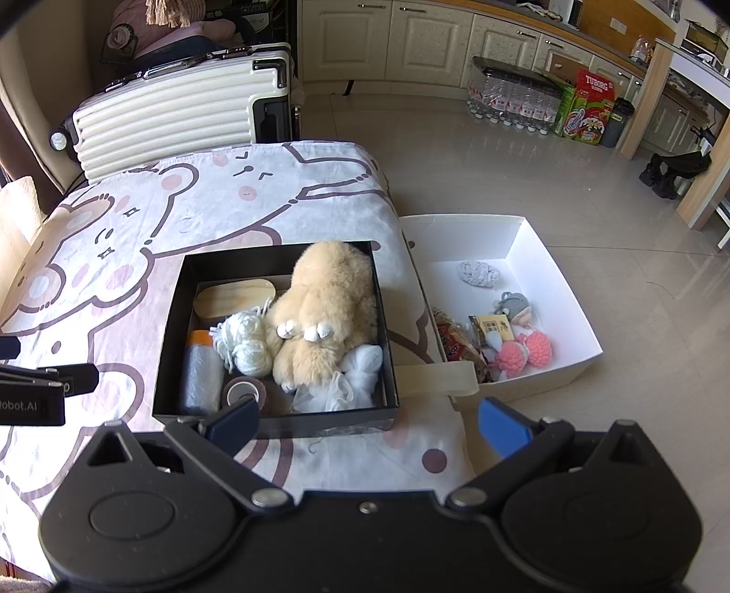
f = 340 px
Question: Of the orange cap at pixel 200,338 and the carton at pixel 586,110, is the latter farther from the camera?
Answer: yes

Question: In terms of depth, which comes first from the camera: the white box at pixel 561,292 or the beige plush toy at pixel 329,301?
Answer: The beige plush toy, I think.

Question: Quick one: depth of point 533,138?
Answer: Estimated at 45.8 inches.

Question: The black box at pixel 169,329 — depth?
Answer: About 10.6 inches from the camera.

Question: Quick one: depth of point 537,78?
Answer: Point 537,78 sits about 40.6 inches away.

